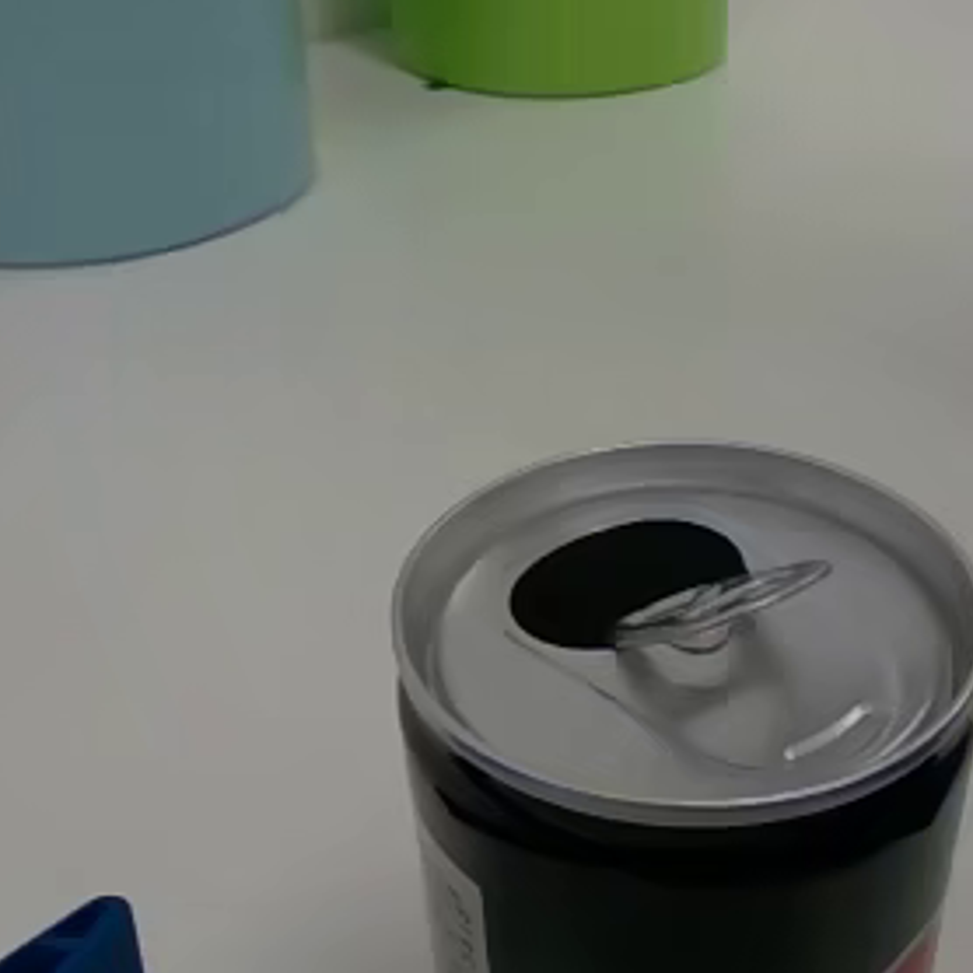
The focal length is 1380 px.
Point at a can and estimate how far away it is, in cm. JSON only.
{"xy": [687, 806], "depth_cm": 10.5}
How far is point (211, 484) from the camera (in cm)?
33.0
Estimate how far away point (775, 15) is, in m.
0.683
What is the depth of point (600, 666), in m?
0.120
